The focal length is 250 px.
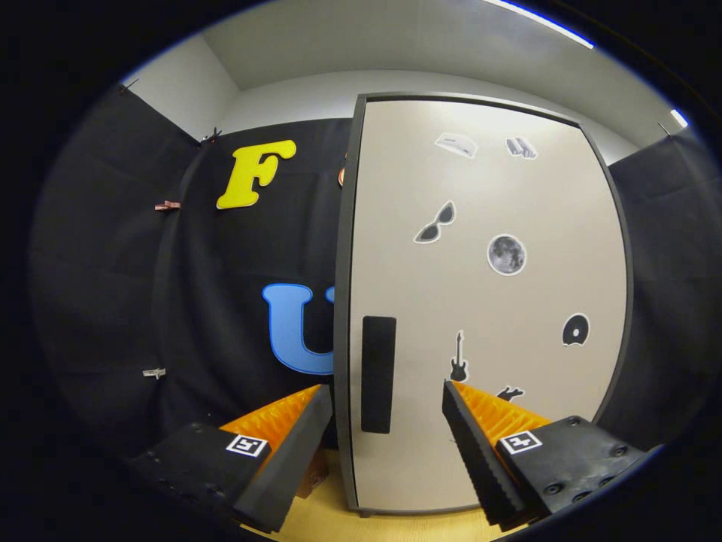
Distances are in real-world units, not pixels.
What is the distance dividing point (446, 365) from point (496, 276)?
4.35 inches

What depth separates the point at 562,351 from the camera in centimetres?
18.2

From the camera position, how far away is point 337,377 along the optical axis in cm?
23.2

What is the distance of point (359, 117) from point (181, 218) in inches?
31.65

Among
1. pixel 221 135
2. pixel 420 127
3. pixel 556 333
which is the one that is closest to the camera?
pixel 556 333

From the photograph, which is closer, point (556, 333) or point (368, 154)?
point (556, 333)

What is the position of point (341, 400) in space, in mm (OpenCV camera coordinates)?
(-25, 155, 227)

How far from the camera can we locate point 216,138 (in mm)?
790

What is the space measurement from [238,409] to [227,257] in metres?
0.576

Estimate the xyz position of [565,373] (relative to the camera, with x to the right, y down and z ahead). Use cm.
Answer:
(22.0, 12.7, 17.6)

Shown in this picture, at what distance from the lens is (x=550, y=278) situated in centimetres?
19.7

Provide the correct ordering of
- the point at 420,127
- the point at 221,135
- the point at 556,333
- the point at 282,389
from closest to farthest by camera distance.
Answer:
1. the point at 556,333
2. the point at 420,127
3. the point at 282,389
4. the point at 221,135

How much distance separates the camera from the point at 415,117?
0.255 m

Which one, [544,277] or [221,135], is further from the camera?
[221,135]

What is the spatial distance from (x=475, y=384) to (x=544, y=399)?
0.309ft

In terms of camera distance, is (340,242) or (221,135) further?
(221,135)

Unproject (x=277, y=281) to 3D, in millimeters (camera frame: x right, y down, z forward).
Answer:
(-241, 31, 677)

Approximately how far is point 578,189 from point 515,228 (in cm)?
12.6

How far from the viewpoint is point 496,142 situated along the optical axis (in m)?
0.227

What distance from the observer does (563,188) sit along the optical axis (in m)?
0.201

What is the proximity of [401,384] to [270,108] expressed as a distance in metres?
1.231

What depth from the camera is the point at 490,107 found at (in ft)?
0.774

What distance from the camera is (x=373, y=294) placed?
23.6 cm
